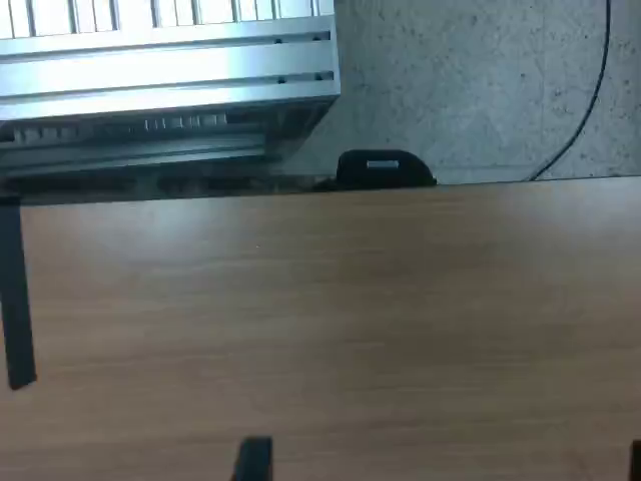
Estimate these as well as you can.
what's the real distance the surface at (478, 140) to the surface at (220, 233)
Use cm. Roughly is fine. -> around 100 centimeters
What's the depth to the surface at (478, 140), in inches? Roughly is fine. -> around 57 inches
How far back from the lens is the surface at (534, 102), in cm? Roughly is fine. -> around 144 centimeters
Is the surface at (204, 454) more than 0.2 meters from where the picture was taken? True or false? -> true
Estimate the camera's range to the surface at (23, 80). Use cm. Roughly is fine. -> around 58 centimeters
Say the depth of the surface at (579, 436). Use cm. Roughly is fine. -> around 62 centimeters
